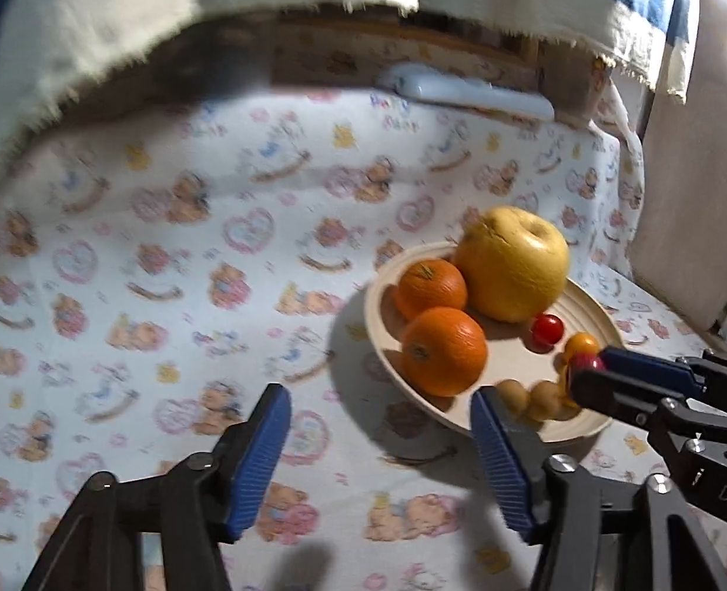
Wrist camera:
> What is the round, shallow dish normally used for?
Holding or serving food
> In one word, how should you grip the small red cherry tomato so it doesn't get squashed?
Gently
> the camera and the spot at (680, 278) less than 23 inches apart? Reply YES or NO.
YES
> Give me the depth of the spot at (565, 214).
I'd say 13 inches.
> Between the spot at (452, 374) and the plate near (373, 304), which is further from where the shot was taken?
I think the plate near (373, 304).
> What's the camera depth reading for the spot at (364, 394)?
8 inches, roughly.
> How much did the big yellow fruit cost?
I can't tell from a photo.
